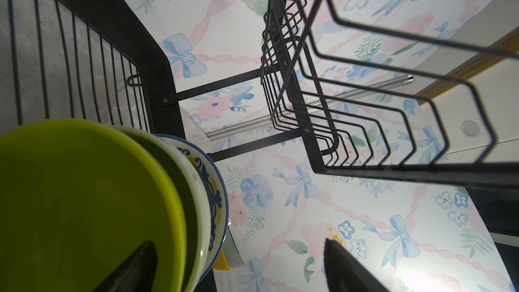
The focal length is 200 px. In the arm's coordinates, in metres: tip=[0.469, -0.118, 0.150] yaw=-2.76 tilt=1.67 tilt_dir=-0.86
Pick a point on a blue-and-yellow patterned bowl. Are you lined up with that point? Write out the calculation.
Blue-and-yellow patterned bowl: at (220, 198)
Spot straight below the gripper: (198, 260)
Gap right in the picture ~ 0.003 m
Gap up in the picture ~ 0.069 m
Picture right, in the arm's axes = (cos(yaw), sin(yaw)) = (cos(-2.76), sin(-2.76)) = (-0.928, -0.372)
Picture up, in the arm's axes = (-sin(yaw), cos(yaw)) = (0.372, -0.928)
Move = gap right * picture right + gap up * picture up = 0.003 * (-0.928, -0.372) + 0.069 * (0.372, -0.928) = (0.023, -0.065) m
New position = tip + move = (0.469, -0.118) + (0.023, -0.065) = (0.492, -0.183) m
Distance to move = sqrt(0.023**2 + (-0.065)**2) = 0.069 m
Lined up (within 0.02 m)? 0.069 >= 0.02, so no
